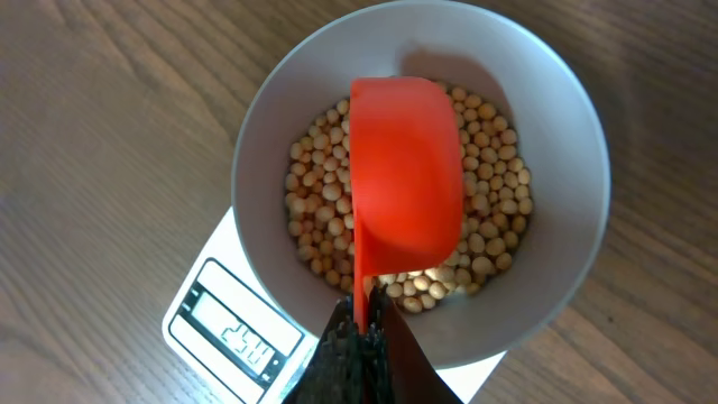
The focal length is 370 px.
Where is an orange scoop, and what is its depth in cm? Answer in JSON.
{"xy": [407, 184], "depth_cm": 9.6}
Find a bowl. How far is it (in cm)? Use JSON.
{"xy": [447, 40], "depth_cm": 12.9}
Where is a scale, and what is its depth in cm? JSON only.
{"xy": [242, 343], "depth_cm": 19.3}
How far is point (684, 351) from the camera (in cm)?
16.8
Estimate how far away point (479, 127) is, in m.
0.15
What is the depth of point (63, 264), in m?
0.24
